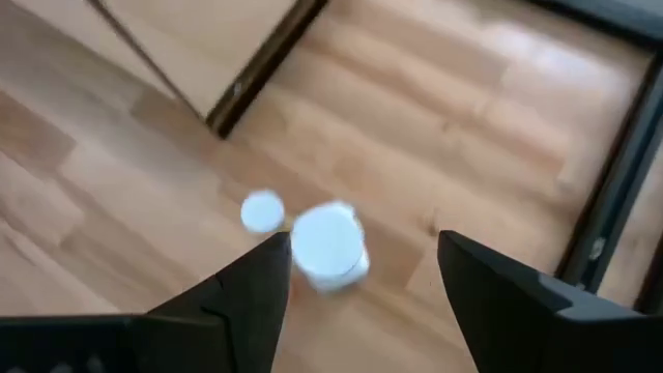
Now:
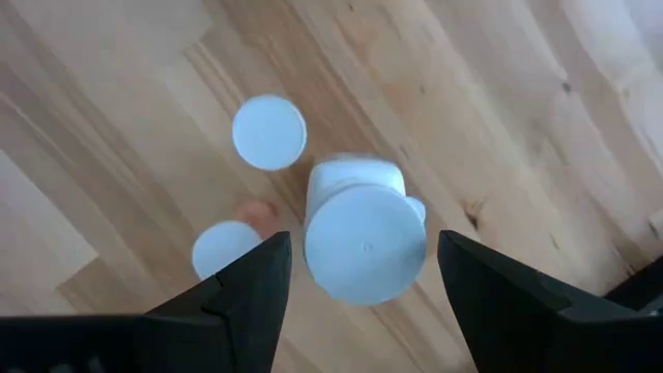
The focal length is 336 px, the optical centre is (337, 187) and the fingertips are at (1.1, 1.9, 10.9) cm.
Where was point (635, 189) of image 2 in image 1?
[534, 163]
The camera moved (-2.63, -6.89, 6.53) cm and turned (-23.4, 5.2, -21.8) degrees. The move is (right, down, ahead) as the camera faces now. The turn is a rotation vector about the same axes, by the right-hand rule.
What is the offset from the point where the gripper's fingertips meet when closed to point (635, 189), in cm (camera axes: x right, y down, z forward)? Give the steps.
Match in image 1: (534, 163)
Lens distortion: small
Without the rotation = (534, 163) rotated by (23.4, -5.2, 21.8) degrees = (528, 97)
Shift in x = 528 - 635 = -107 px
Pixels from centre = 528 - 337 = 191 px
Depth = (focal length * move right - pixels from centre * move ahead) / shift = (336 * (-2.63) - 191 * 6.53) / (-107) = (-883.68 - 1247.23) / (-107) = -2130.91 / (-107) = 19.9 cm
Right of the camera ~ 17.9 cm
Down from the camera ~ 0.1 cm
Offset = (right, down, depth) - fingertips = (17.9, 0.1, 19.9) - (1.1, 1.9, 10.9) = (16.8, -1.8, 9.0) cm
Between the fingers? no
